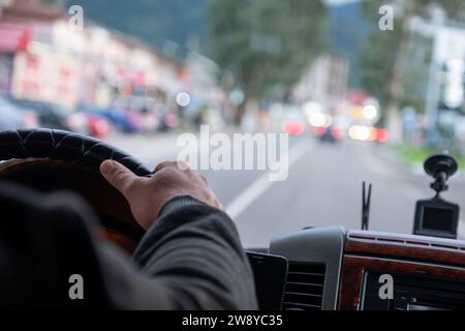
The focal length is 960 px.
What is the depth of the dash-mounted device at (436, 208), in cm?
290.4
